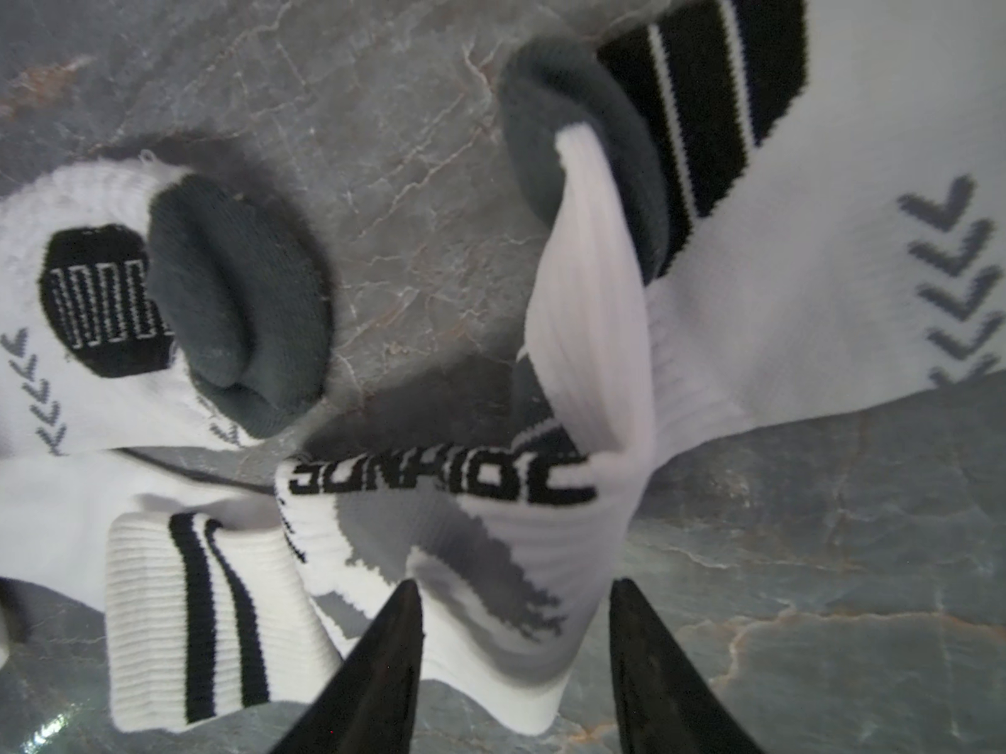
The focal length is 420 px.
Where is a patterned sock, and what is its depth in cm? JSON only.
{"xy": [50, 362], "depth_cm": 15.0}
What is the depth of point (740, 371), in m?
0.108
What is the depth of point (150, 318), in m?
0.134
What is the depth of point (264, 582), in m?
0.145
